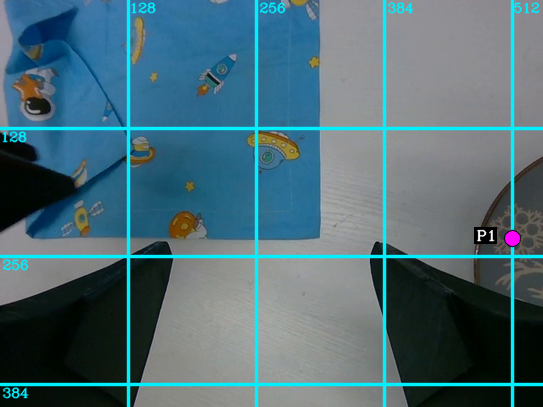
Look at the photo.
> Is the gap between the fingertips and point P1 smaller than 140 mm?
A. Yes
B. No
B. No
